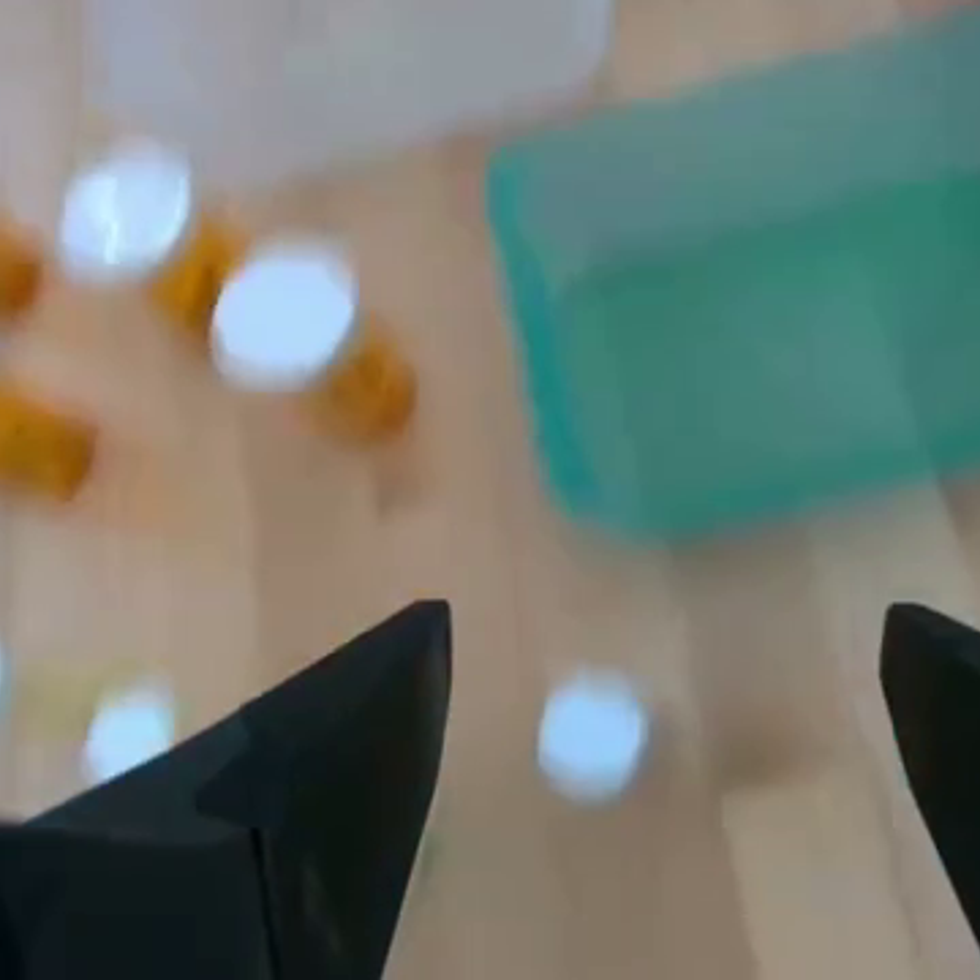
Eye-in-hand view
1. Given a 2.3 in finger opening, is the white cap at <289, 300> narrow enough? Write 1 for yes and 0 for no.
1
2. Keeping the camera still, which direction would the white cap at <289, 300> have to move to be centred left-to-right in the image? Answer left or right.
Right.
